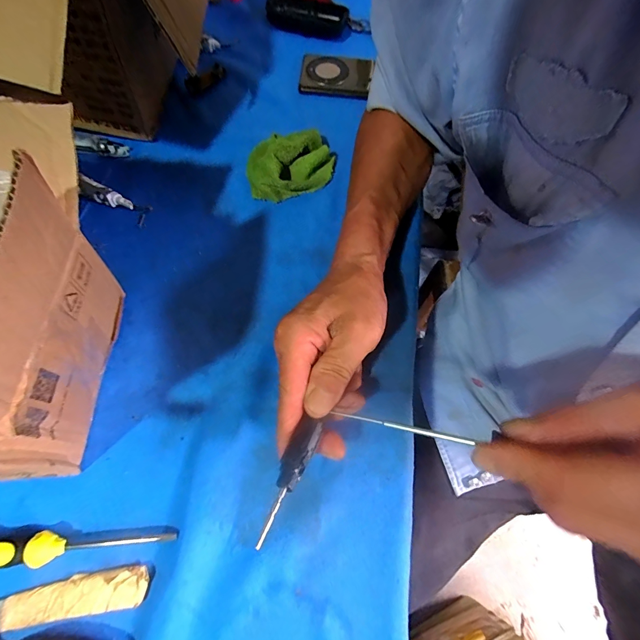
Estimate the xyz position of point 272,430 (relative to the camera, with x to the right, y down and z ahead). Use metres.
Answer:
(-0.039, 0.089, 0.274)

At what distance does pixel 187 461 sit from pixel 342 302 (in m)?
0.17

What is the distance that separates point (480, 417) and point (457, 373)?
2.14 inches

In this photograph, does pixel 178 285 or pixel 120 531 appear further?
pixel 178 285

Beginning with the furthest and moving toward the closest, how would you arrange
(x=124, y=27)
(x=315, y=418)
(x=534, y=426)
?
(x=124, y=27)
(x=315, y=418)
(x=534, y=426)

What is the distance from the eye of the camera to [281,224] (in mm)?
359

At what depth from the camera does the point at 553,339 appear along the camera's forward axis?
0.886 feet

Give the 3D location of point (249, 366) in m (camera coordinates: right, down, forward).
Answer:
(-0.060, 0.039, 0.288)

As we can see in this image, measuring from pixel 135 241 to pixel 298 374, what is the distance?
0.24 m

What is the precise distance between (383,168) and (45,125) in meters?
0.25

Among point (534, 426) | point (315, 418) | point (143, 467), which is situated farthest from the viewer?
point (143, 467)

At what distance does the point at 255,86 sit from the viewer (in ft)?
1.44

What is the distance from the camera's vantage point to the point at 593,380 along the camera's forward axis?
27.0cm

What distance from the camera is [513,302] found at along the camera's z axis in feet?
0.89

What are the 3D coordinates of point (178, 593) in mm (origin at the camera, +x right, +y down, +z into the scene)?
(-93, 179, 222)

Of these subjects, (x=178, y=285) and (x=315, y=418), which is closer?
(x=315, y=418)

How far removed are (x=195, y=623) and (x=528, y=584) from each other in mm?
878

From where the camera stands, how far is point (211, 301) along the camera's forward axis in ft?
1.05

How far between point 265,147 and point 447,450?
0.39 metres

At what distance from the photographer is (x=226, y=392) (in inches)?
10.98

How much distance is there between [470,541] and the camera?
42.6 cm

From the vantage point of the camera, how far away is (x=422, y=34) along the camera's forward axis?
0.766 feet

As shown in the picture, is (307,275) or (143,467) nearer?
(143,467)
